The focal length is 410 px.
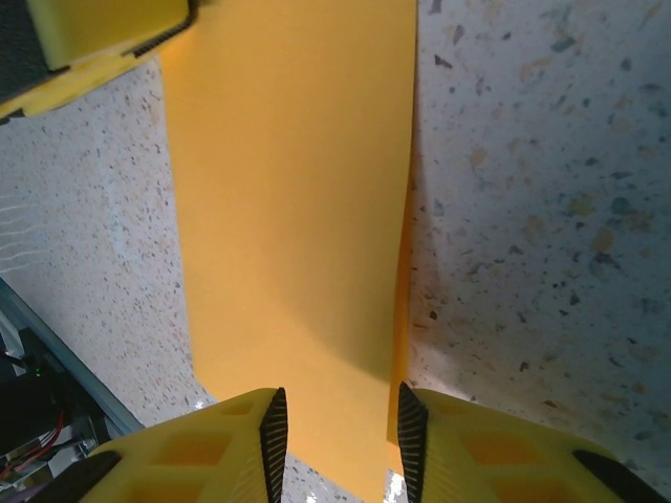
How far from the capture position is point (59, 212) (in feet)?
0.861

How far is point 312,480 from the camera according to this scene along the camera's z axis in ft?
0.511

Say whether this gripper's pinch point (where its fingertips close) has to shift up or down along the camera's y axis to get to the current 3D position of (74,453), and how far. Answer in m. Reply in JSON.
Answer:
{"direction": "down", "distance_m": 0.177}

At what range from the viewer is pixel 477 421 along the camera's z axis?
72 mm

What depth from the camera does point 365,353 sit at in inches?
4.52

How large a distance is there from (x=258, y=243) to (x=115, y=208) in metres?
0.110

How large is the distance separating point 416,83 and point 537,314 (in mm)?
52

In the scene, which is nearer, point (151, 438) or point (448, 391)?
point (151, 438)

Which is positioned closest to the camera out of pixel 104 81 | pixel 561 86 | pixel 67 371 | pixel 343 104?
pixel 561 86

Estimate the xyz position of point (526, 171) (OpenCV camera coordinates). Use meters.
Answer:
(0.035, -0.015, 0.074)

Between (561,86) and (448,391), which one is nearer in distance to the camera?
(561,86)

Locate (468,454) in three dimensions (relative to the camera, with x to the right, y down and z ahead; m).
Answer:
(0.020, 0.031, 0.063)

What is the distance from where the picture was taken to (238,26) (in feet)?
0.361

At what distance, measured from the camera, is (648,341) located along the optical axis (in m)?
0.070

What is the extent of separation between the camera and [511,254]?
0.081m

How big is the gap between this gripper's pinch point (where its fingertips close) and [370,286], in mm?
31

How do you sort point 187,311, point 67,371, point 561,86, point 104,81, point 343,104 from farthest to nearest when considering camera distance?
point 67,371
point 187,311
point 104,81
point 343,104
point 561,86

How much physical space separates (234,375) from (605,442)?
0.432ft

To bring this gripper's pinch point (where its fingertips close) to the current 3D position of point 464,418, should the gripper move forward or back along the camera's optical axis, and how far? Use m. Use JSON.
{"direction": "back", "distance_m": 0.020}

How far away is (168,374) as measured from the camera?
22.2 cm

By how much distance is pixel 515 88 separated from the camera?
71 mm

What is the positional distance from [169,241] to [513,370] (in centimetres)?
14.3

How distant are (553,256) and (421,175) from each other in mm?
31

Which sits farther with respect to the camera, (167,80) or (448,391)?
(167,80)

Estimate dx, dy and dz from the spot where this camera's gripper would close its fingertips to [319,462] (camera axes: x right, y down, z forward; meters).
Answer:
(-0.008, 0.040, 0.055)

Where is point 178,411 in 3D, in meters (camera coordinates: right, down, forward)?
(-0.089, 0.087, 0.229)

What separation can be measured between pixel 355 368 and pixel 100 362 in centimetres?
26.8
